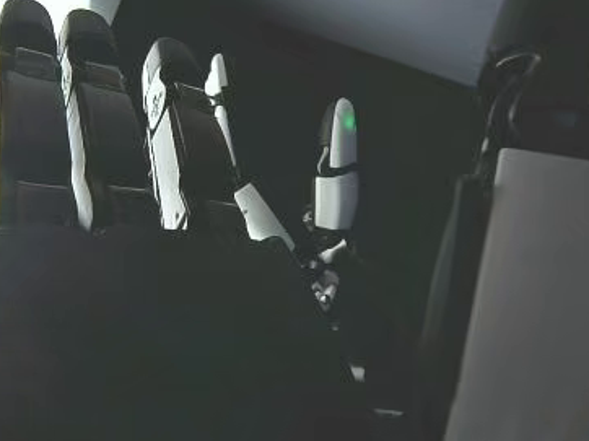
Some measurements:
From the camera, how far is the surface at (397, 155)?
80.1 cm
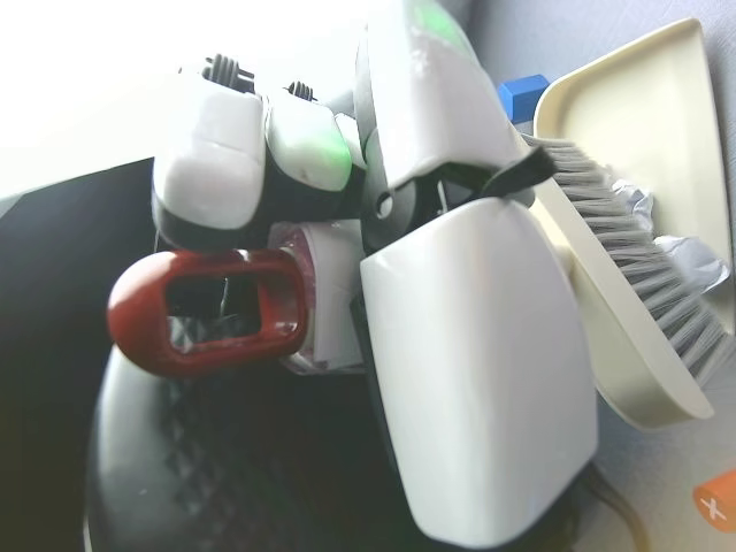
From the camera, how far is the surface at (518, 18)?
28.1 cm
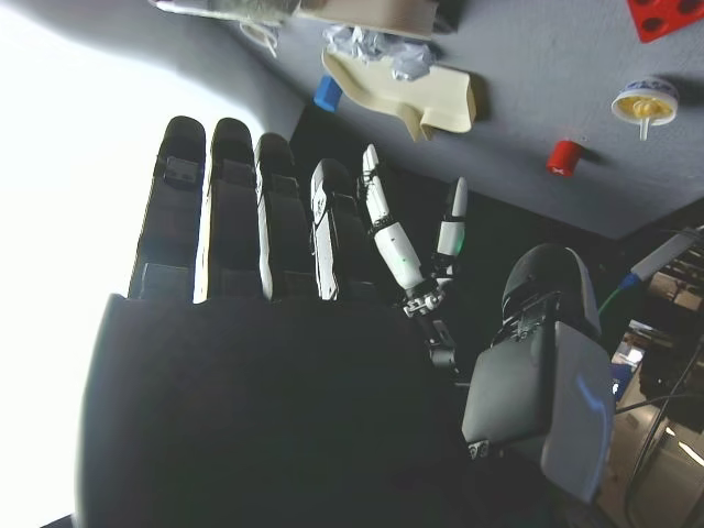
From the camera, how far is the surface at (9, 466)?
39.9 cm
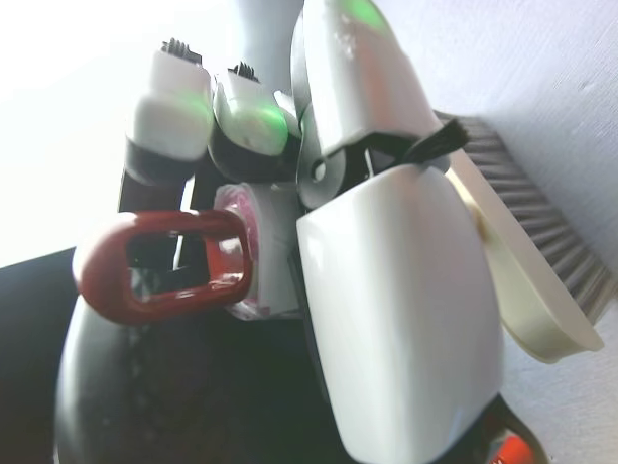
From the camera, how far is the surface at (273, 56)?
35.2 cm
